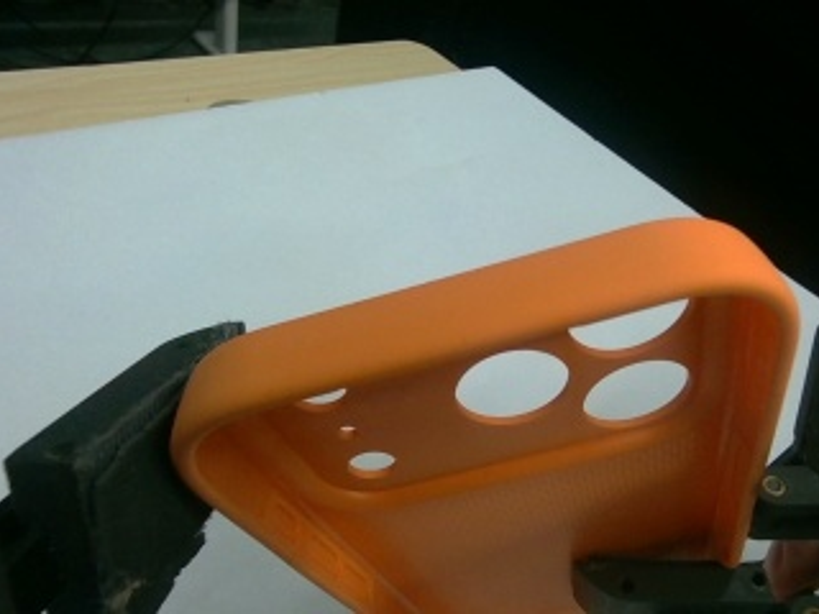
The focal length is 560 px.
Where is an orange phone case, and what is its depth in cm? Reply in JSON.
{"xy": [433, 505], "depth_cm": 9.8}
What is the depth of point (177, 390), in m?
0.068
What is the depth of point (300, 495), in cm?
9.2
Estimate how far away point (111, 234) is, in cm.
25.3
